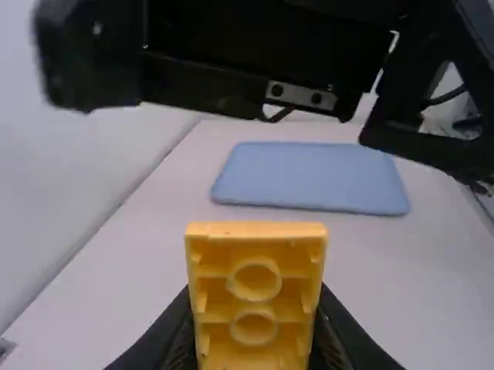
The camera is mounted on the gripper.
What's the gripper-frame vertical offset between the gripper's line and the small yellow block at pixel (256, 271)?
I'd say 2.3 centimetres up.
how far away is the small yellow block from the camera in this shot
The small yellow block sits about 7.3 centimetres away.
